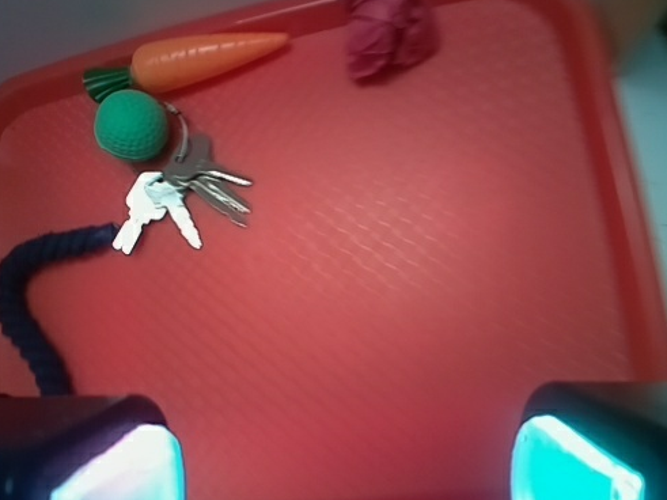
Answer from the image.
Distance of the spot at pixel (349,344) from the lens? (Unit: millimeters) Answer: 247 millimeters
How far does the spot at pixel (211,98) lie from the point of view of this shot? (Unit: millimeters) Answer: 279 millimeters
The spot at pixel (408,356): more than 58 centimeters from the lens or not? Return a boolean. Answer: false
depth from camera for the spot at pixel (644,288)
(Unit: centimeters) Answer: 21.4 centimeters
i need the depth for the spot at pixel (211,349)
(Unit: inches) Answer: 10.2 inches
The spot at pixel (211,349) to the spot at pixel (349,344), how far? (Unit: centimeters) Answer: 8.2 centimeters
